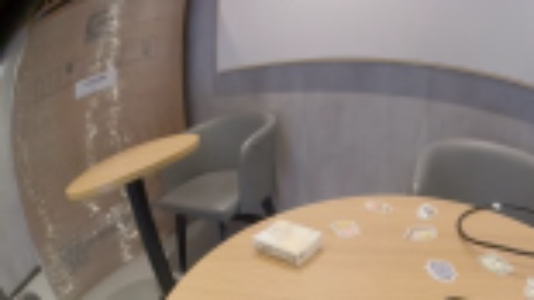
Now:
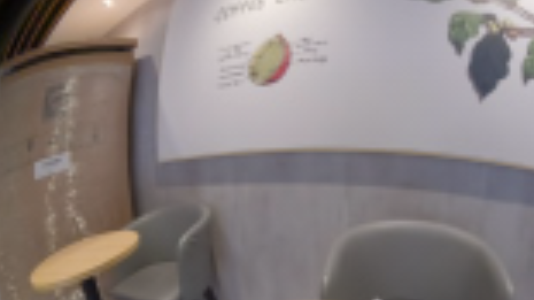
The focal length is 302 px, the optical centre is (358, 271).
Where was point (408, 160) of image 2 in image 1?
[493, 84]
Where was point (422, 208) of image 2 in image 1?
[504, 134]
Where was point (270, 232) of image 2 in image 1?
[340, 142]
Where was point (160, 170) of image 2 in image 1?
[218, 80]
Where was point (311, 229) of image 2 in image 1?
[386, 141]
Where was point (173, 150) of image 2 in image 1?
[236, 58]
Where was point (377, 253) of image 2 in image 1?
[460, 170]
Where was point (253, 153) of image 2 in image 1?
[326, 61]
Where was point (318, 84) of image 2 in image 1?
[402, 0]
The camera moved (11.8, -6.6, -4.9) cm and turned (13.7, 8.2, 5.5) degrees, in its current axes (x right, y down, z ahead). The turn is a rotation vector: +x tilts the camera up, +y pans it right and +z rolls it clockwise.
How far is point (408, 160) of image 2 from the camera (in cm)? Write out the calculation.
In image 1: (493, 84)
Lens distortion: too large to triangulate
Estimated depth ≈ 122.2 cm
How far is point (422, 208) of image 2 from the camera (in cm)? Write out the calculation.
In image 1: (504, 134)
Lens distortion: too large to triangulate
Estimated depth ≈ 130.0 cm
